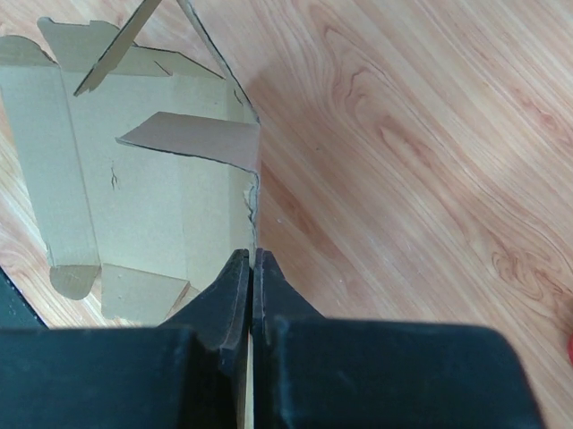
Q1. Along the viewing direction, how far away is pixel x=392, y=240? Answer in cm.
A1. ~30.6 centimeters

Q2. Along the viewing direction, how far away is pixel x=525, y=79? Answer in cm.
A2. ~27.9 centimeters

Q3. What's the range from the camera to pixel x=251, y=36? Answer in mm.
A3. ~300 millimeters

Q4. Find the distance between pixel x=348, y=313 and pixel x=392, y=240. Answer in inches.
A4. ~2.7 inches

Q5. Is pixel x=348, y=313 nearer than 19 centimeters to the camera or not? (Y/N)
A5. N

